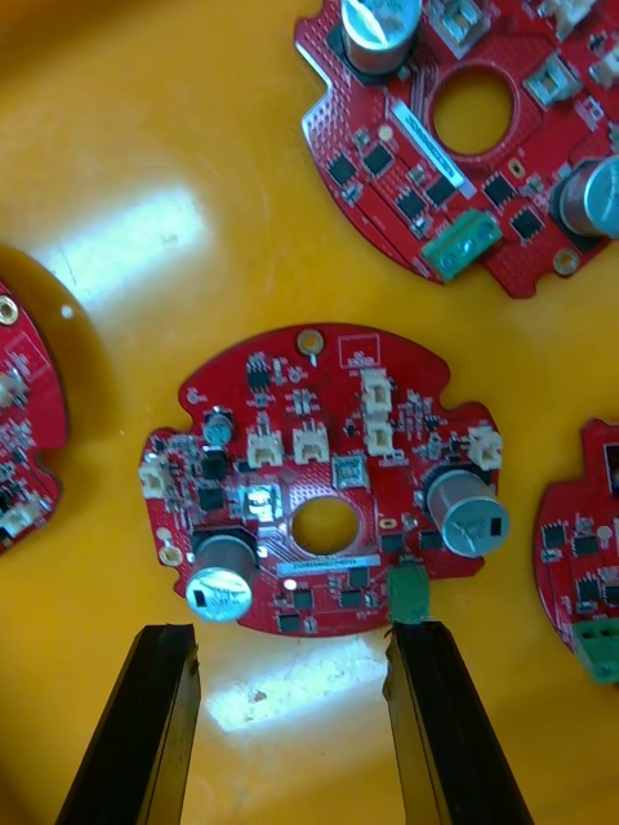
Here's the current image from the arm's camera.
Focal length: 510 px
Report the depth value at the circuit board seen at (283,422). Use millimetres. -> 125 millimetres.
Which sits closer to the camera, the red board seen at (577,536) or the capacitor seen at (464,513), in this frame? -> The capacitor.
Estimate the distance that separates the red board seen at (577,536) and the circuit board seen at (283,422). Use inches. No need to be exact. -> 4 inches.
